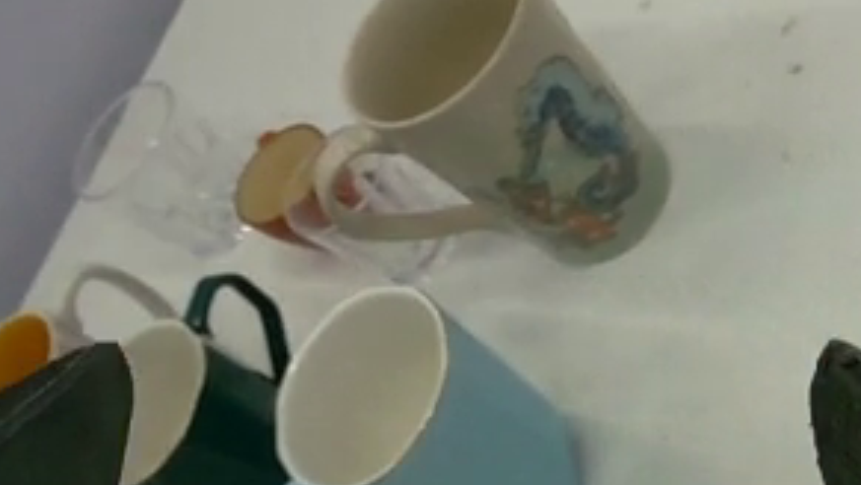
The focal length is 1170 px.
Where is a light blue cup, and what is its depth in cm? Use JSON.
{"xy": [454, 415], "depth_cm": 40.8}
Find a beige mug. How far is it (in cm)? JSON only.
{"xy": [531, 134], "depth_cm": 46.4}
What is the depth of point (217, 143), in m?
0.715
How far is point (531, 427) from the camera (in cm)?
45.0
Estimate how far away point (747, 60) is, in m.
0.549
